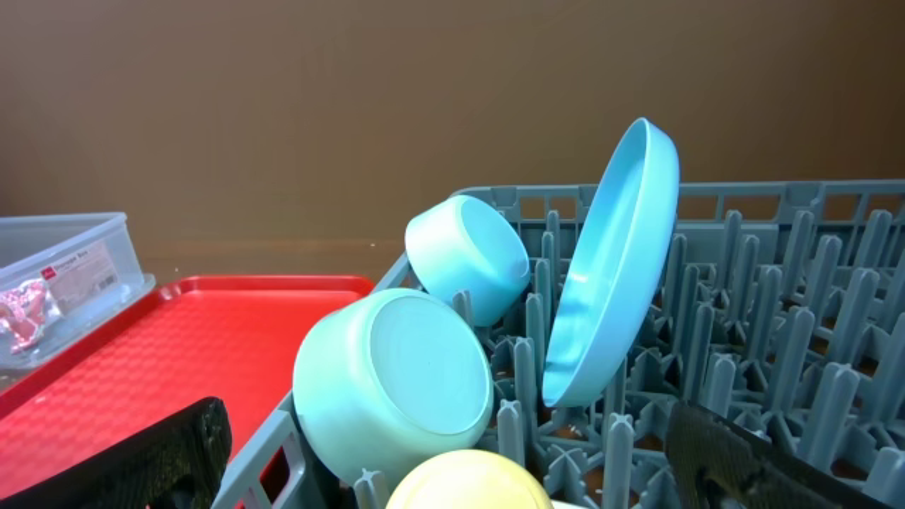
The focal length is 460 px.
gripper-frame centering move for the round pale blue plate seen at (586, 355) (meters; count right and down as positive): 0.065, 0.064
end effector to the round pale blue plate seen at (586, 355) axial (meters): 0.107
